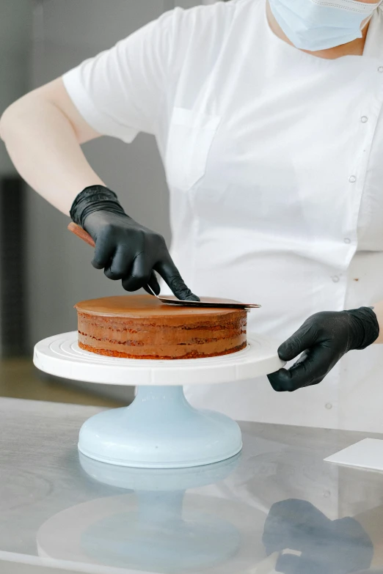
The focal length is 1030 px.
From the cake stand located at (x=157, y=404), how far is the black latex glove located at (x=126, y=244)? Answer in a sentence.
A string stretched from the cake stand located at (x=157, y=404) to the black latex glove located at (x=126, y=244) would measure 21.1cm.
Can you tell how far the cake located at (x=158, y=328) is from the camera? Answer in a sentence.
The range from the camera to the cake located at (x=158, y=328) is 110.9cm.
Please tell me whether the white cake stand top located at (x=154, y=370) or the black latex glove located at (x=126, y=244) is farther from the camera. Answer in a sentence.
Of the white cake stand top located at (x=154, y=370) and the black latex glove located at (x=126, y=244), the one farther from the camera is the black latex glove.
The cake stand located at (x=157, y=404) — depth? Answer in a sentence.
From the lens, the cake stand located at (x=157, y=404) is about 113.8cm away.
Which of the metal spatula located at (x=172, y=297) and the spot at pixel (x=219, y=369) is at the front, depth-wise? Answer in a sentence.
Checking the metal spatula located at (x=172, y=297) against the spot at pixel (x=219, y=369), the one with less depth is the spot at pixel (x=219, y=369).
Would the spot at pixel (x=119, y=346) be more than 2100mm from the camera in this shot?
no
